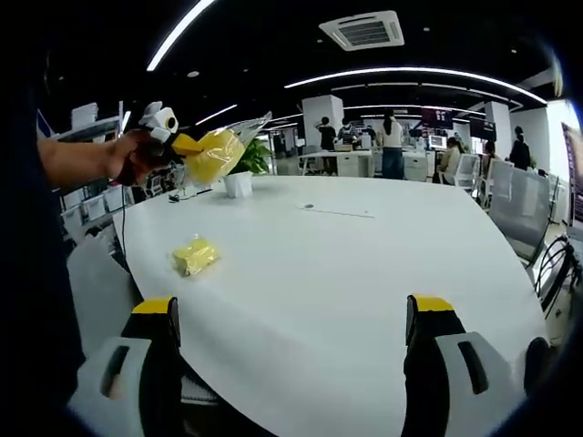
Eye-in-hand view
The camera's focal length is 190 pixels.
Question: Please verify whether the lens is less than 36 centimeters from the point at (225, 238). Reply YES or NO.
Answer: NO

Question: The point at (173, 205) is less than 70 centimeters from camera, true? Reply YES or NO.
Answer: NO

Question: Identify the one closer to the camera: the point at (281, 183) or the point at (148, 245).
Answer: It's the point at (148, 245).

Question: Kindly provide the distance between the point at (402, 67) and the point at (455, 248). In cm, please.
Answer: Around 409.7 centimeters.

